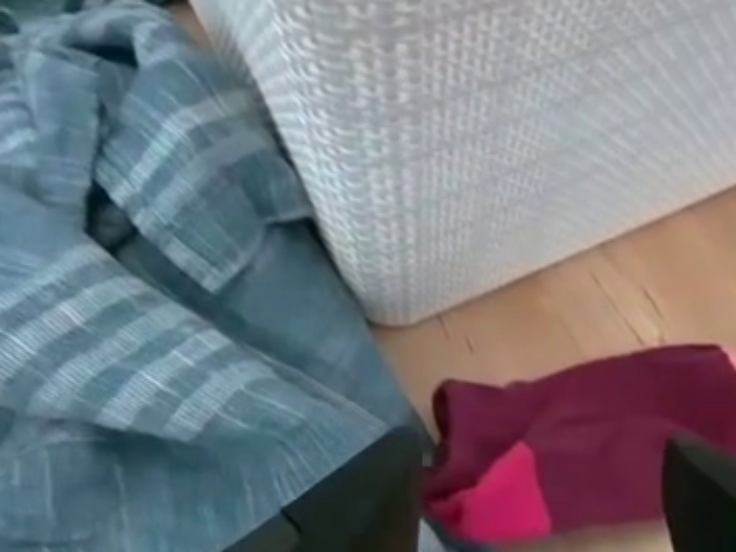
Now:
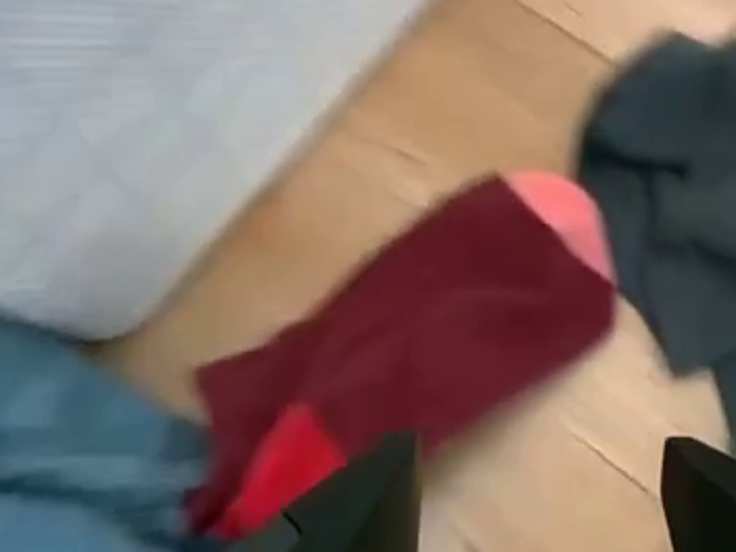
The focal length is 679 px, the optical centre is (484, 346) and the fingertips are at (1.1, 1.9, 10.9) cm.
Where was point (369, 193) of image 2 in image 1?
[611, 314]
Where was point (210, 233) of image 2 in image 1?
[490, 286]
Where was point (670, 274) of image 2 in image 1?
out of view
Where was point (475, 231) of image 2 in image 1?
[688, 381]
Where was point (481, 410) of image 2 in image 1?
[651, 517]
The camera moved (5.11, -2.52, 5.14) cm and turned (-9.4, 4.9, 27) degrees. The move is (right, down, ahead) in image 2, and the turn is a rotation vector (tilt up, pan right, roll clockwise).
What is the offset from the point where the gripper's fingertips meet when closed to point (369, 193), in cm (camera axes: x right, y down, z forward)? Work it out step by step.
Same point in image 1: (611, 314)
Lens distortion: small
Without the rotation = (611, 314) rotated by (9.4, -4.9, -27) degrees = (502, 163)
Parallax in x = 502 − 369 = 133 px
Pixels from centre = 502 − 484 = 18 px
Depth = (focal length × move right − pixels from centre × move ahead) / parallax = (679 × 5.11 − 18 × 5.14) / 133 = (3469.69 − 92.52) / 133 = 3377.17 / 133 = 25.4 cm
Right of the camera = (x − centre x) × depth / focal length = (369 − 484) × 25.4 / 679 = -4.3 cm
Down from the camera = (y − centre y) × depth / focal length = (193 − 346) × 25.4 / 679 = -5.7 cm
Offset = (right, down, depth) − fingertips = (-4.3, -5.7, 25.4) − (1.1, 1.9, 10.9) = (-5.4, -7.6, 14.5) cm
Is that point where the fingertips would close? no
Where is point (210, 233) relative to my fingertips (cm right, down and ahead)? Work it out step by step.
Same point in image 1: (490, 286)
Lens distortion: small
Without the rotation = (490, 286) rotated by (9.4, -4.9, -27) degrees = (378, 192)
Parallax in x = 378 − 210 = 168 px
Pixels from centre = 378 − 484 = -106 px
Depth = (focal length × move right − pixels from centre × move ahead) / parallax = (679 × 5.11 − (-106) × 5.14) / 168 = (3469.69 − (-544.84)) / 168 = 4014.53 / 168 = 23.9 cm
Right of the camera = (x − centre x) × depth / focal length = (210 − 484) × 23.9 / 679 = -9.6 cm
Down from the camera = (y − centre y) × depth / focal length = (233 − 346) × 23.9 / 679 = -4.0 cm
Offset = (right, down, depth) − fingertips = (-9.6, -4.0, 23.9) − (1.1, 1.9, 10.9) = (-10.7, -5.9, 13.0) cm
Is that point where the fingertips would close? no
